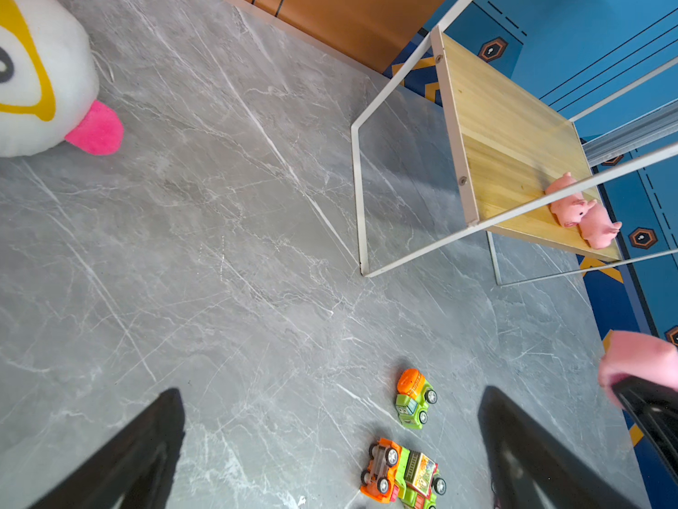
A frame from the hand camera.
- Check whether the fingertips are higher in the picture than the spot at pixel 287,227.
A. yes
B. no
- B. no
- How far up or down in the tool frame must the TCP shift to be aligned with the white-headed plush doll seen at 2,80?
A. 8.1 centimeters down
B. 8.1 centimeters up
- B. 8.1 centimeters up
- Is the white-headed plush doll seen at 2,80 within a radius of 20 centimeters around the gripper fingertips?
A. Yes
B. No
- B. No
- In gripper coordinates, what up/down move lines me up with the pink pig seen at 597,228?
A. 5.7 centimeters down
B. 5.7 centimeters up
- A. 5.7 centimeters down
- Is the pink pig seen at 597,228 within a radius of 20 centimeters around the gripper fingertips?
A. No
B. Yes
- A. No
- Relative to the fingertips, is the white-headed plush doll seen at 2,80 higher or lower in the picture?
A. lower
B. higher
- B. higher
